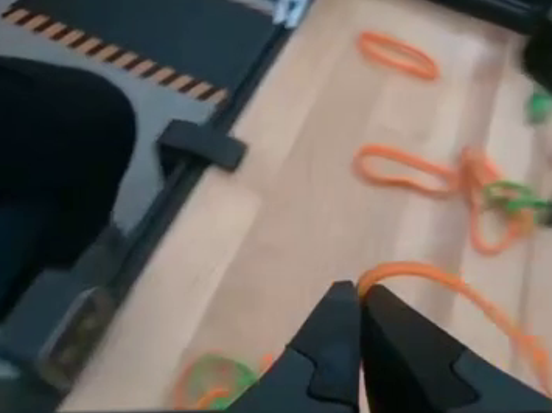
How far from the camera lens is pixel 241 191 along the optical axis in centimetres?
34.1

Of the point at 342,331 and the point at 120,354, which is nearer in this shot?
the point at 342,331

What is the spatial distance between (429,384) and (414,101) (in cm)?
37.4

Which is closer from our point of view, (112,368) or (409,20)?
(112,368)

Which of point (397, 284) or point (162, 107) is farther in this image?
point (162, 107)

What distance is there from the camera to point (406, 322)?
8.4 centimetres

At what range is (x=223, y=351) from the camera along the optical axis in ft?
0.921

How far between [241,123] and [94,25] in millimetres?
1373

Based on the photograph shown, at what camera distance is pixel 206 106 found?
1407 millimetres

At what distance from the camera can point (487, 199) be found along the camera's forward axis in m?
0.356

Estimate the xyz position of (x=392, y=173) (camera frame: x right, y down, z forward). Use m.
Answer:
(0.085, -0.024, 0.363)

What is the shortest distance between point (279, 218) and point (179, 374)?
0.381ft

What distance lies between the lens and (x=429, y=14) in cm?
47.7

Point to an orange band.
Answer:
[481, 303]

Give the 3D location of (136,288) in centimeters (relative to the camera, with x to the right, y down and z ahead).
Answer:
(-8.0, 4.7, 29.7)

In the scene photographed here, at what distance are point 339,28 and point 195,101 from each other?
1.011 meters

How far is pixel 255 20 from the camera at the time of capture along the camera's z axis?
164.4 cm

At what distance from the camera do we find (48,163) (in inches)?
23.32
